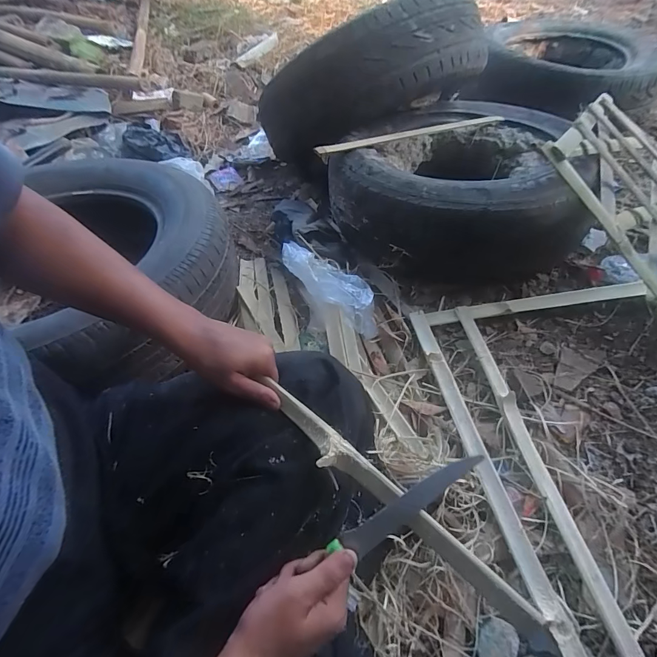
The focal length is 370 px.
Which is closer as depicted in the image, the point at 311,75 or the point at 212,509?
the point at 212,509

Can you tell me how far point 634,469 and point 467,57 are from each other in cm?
87.7

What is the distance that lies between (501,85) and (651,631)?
1381 mm

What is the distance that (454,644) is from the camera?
39.7 cm

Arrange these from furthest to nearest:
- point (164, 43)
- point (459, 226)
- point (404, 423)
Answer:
point (164, 43), point (459, 226), point (404, 423)

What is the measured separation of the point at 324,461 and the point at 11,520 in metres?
0.224

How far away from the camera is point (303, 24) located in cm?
175.0

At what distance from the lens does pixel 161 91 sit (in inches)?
57.45

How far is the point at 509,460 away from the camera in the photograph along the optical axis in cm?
53.4

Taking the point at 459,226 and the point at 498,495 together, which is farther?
the point at 459,226

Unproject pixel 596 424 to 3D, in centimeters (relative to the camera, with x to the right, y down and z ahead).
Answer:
(41.2, 14.8, 56.0)

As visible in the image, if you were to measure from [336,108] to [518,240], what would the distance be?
0.557m

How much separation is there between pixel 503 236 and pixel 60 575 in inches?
28.94

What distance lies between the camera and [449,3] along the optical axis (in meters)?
0.773

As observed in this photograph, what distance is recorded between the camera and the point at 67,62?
148.7 cm

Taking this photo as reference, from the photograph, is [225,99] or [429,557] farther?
[225,99]

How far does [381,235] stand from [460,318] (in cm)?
22.1

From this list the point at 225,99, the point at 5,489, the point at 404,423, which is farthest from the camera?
the point at 225,99

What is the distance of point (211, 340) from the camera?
0.389 metres

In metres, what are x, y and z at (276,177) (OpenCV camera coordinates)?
(-0.163, -0.483, 1.183)

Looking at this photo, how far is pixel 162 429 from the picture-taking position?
0.410 metres

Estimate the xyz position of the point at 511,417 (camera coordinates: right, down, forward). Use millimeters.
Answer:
(274, 133, 548)

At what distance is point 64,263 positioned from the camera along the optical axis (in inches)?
13.88
